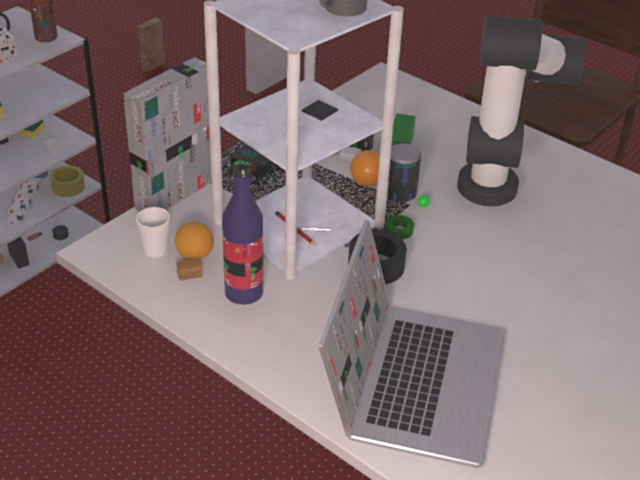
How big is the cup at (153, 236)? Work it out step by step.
True size ≈ 9.9 cm
Opposite edges: (153, 207), (153, 256)
Apparent size = 256 − 207 = 49 px
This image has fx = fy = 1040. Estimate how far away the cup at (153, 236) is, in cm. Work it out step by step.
Depth = focal length × true size / apparent size = 1040 × 9.9 / 49 = 210.1 cm
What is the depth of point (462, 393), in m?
1.830
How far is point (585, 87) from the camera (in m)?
3.304
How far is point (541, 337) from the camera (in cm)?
196.3
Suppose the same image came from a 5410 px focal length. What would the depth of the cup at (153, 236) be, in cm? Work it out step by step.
Depth = focal length × true size / apparent size = 5410 × 9.9 / 49 = 1093.0 cm
